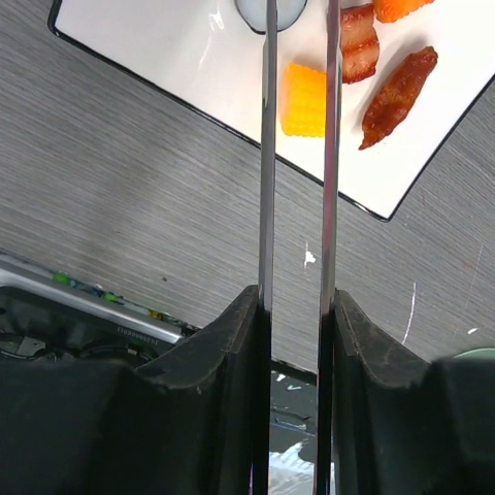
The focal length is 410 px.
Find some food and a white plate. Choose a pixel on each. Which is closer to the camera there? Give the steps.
Food: at (393, 102), depth ≈ 22.4 cm
White plate: at (193, 48), depth ≈ 20.0 cm
Depths: 20.0 < 22.4
Closer to the camera: white plate
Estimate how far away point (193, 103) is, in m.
0.214
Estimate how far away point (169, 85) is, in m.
0.206
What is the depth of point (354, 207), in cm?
28.7
